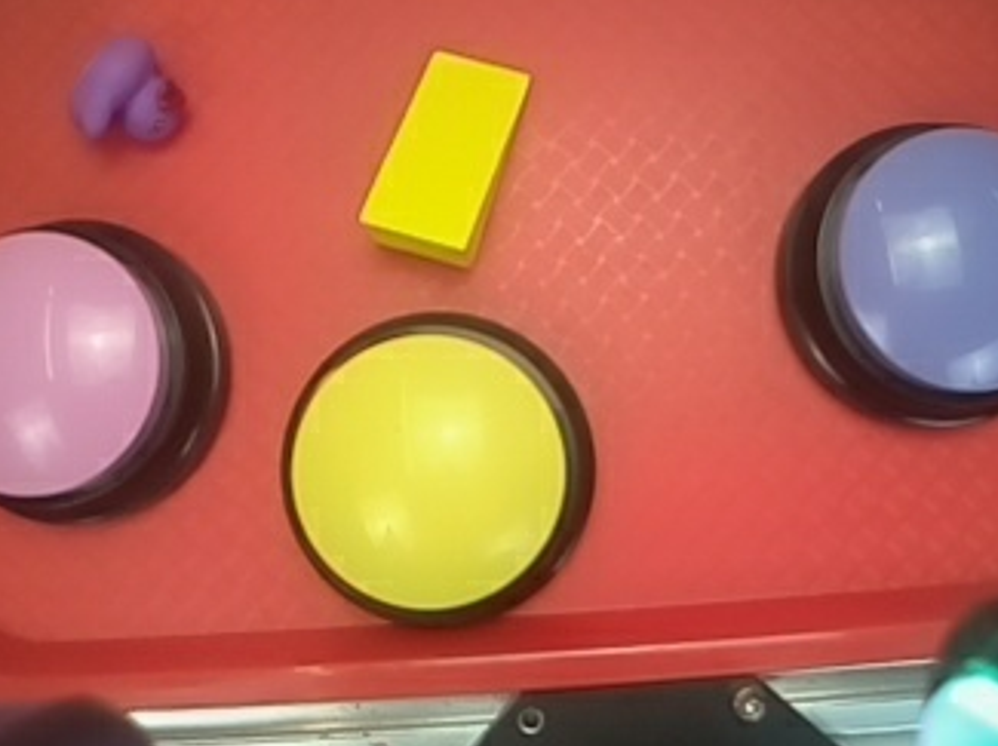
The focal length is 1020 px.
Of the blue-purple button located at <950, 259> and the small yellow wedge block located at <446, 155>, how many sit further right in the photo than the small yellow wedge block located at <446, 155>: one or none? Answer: one
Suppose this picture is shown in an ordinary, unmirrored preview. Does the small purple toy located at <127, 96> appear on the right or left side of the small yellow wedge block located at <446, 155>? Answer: left
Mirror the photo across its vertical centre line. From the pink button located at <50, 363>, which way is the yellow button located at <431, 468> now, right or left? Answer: left
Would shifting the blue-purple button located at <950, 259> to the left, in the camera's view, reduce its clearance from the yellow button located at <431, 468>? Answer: yes
